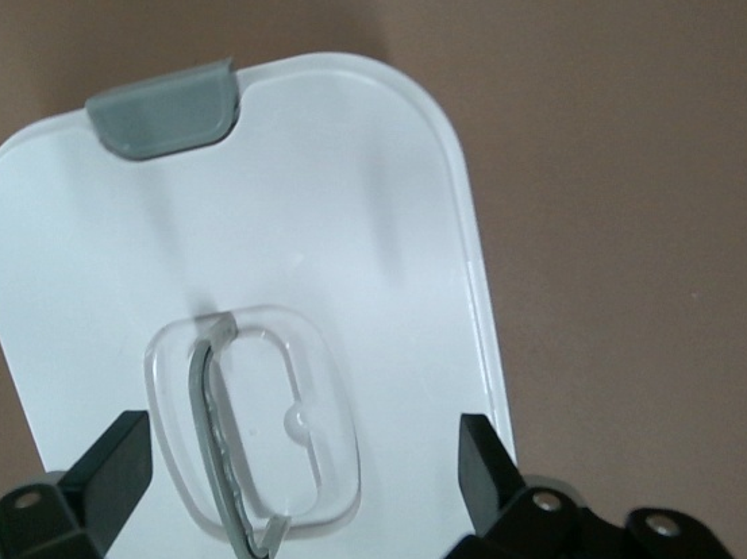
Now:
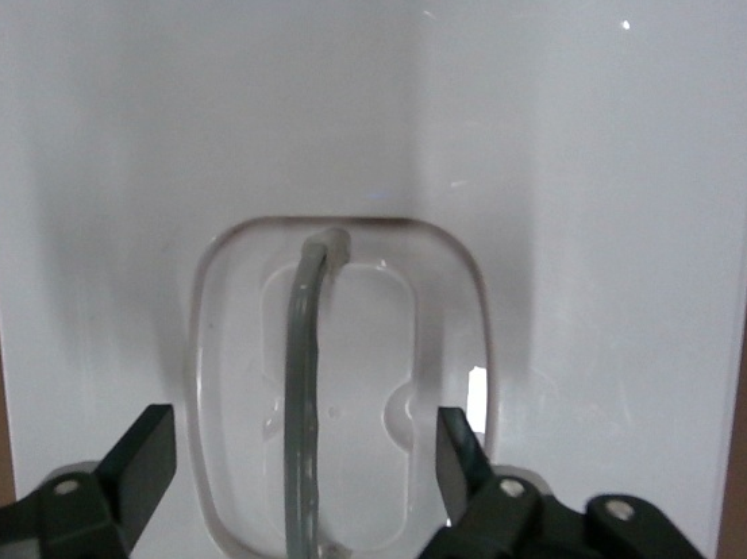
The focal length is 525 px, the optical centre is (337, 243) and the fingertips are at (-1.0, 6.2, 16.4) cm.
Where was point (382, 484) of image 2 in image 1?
[296, 471]
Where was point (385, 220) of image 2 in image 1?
[253, 308]
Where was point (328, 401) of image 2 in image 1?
[247, 426]
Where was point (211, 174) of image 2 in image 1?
[139, 300]
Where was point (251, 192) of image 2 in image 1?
[167, 306]
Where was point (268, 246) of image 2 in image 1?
[186, 336]
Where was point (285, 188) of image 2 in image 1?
[187, 300]
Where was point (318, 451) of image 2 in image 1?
[247, 458]
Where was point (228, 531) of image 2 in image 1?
[207, 518]
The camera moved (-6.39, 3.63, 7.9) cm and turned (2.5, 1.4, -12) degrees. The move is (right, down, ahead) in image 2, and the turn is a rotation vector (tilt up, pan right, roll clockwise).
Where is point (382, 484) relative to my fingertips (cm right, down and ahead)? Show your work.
Match in image 1: (296, 471)
Lens distortion: small
With the camera's turn undone = (296, 471) rotated by (-2.5, -1.4, 12) degrees = (232, 484)
Shift in x = 232 − 382 = -150 px
Pixels from centre = 232 − 337 = -105 px
Depth = (focal length × move right − pixels from centre × move ahead) / shift = (525 × (-6.39) − (-105) × 7.9) / (-150) = (-3354.75 − (-829.5)) / (-150) = -2525.25 / (-150) = 16.8 cm
Right of the camera = (x − centre x) × depth / focal length = (382 − 337) × 16.8 / 525 = 1.4 cm
Down from the camera = (y − centre y) × depth / focal length = (484 − 243) × 16.8 / 525 = 7.7 cm
Offset = (right, down, depth) − fingertips = (1.4, 7.7, 16.8) − (-1.0, 6.2, 16.4) = (2.4, 1.5, 0.4) cm
Is that point where the fingertips would close? maybe
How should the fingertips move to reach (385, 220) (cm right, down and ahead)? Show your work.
Match in image 1: (253, 308)
Lens distortion: small
With the camera's turn undone = (253, 308) rotated by (-2.5, -1.4, 12) degrees = (225, 311)
Shift in x = 225 − 385 = -160 px
Pixels from centre = 225 − 337 = -112 px
Depth = (focal length × move right − pixels from centre × move ahead) / shift = (525 × (-6.39) − (-112) × 7.9) / (-160) = (-3354.75 − (-884.8)) / (-160) = -2469.95 / (-160) = 15.4 cm
Right of the camera = (x − centre x) × depth / focal length = (385 − 337) × 15.4 / 525 = 1.4 cm
Down from the camera = (y − centre y) × depth / focal length = (220 − 243) × 15.4 / 525 = -0.7 cm
Offset = (right, down, depth) − fingertips = (1.4, -0.7, 15.4) − (-1.0, 6.2, 16.4) = (2.4, -6.9, -1.0) cm
Is that point where the fingertips would close? no
